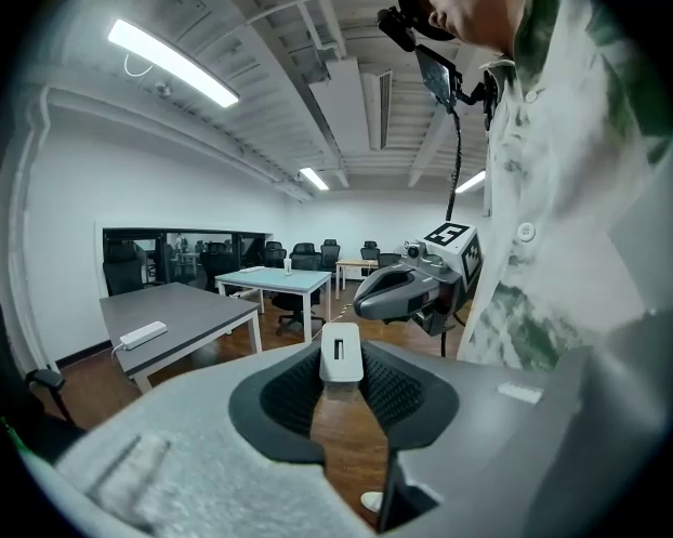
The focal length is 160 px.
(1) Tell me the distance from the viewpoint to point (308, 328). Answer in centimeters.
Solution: 143.7
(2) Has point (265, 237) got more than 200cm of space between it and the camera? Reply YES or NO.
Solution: YES
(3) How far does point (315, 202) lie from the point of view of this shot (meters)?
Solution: 4.182
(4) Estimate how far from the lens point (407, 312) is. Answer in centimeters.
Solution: 18.2
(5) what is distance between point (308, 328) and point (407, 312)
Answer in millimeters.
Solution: 1390
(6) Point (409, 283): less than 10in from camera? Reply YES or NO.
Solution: YES
